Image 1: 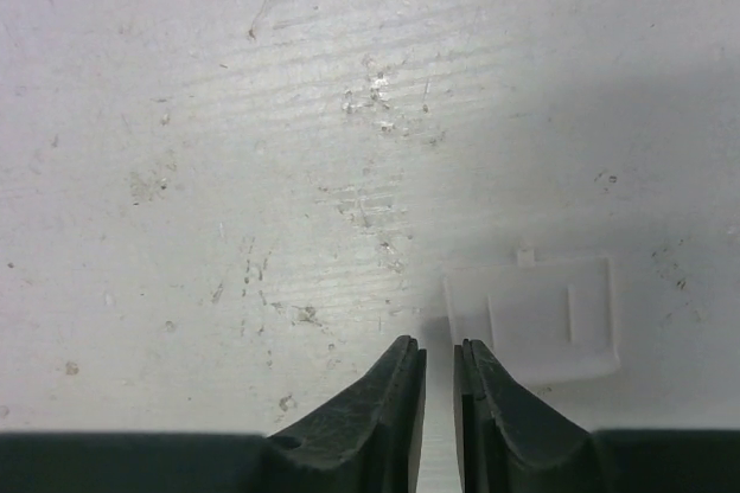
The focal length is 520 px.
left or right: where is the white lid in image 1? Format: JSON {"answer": "right"}
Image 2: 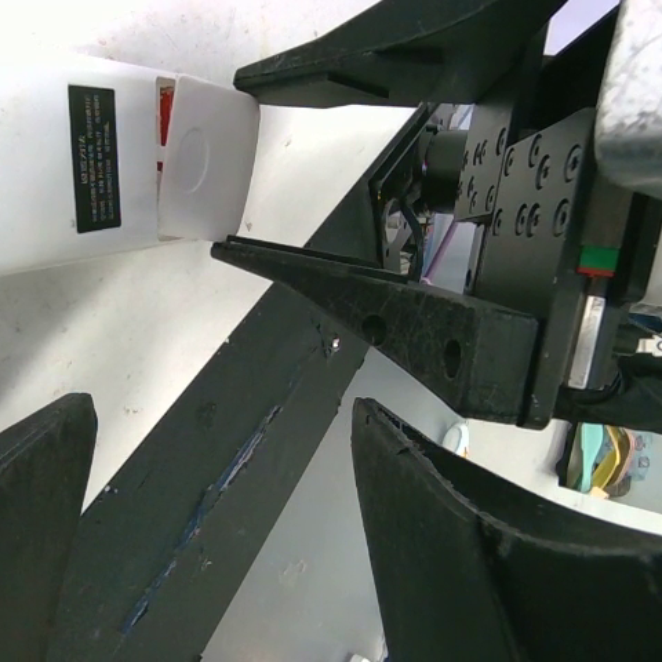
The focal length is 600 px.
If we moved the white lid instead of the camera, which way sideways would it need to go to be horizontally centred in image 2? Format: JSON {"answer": "right"}
